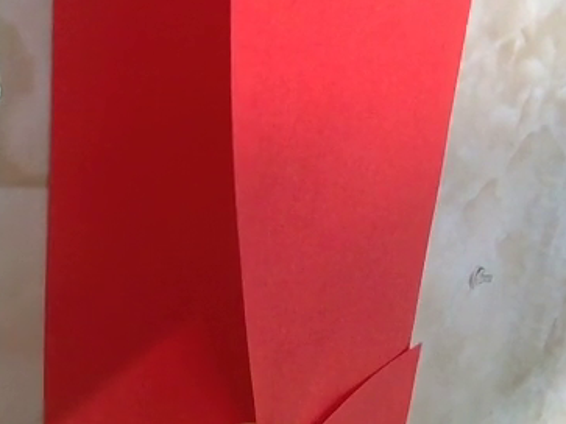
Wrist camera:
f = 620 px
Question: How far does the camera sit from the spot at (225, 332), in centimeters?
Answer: ~10.3 centimeters

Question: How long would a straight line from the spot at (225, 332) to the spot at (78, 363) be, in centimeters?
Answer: ~2.4 centimeters

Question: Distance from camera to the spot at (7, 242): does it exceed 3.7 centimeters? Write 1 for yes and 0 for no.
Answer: 1

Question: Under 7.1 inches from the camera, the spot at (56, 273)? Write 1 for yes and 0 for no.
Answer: 1

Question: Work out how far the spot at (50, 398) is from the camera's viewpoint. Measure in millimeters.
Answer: ~98 millimeters

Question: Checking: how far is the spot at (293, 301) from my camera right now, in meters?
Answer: ~0.114 meters

